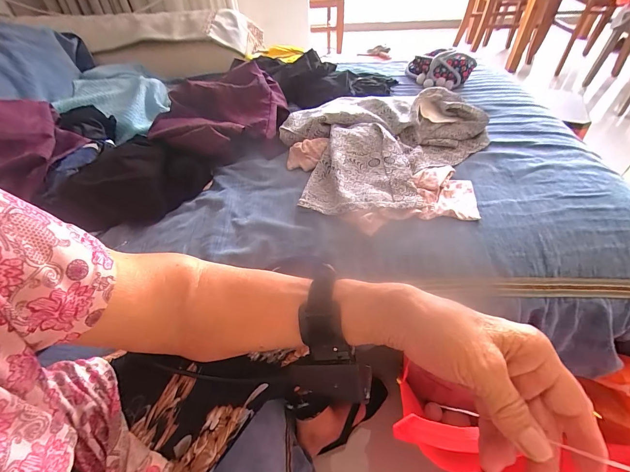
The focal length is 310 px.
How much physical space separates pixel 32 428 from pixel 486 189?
0.655m

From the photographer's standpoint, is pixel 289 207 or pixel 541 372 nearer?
pixel 541 372

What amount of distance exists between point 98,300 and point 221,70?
0.931 m

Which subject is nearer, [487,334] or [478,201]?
[487,334]

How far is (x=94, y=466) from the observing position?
279 mm

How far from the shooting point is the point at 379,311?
244mm

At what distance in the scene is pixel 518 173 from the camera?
60.4cm

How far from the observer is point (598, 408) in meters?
0.567

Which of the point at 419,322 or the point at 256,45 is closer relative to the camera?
the point at 419,322

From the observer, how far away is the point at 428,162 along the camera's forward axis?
0.604m

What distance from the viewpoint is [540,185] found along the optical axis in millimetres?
576

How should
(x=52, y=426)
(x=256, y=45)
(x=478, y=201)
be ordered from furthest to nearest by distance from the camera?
(x=256, y=45)
(x=478, y=201)
(x=52, y=426)

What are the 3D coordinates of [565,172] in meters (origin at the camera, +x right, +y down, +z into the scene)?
(0.482, -0.123, 0.599)

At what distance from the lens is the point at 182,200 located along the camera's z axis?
571 millimetres

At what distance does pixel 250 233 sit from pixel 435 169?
1.185 ft

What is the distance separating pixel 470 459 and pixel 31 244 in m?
0.528

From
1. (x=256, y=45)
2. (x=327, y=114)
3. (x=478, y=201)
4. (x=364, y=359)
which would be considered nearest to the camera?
(x=478, y=201)

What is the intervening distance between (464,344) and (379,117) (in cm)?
58.6

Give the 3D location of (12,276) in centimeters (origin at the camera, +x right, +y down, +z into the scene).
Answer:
(-16.9, 2.3, 17.3)

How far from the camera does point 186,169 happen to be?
22.82 inches

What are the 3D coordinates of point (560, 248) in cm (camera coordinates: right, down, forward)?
(38.9, 2.0, 49.1)

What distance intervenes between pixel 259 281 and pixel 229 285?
0.092 ft

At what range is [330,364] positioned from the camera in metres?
0.265
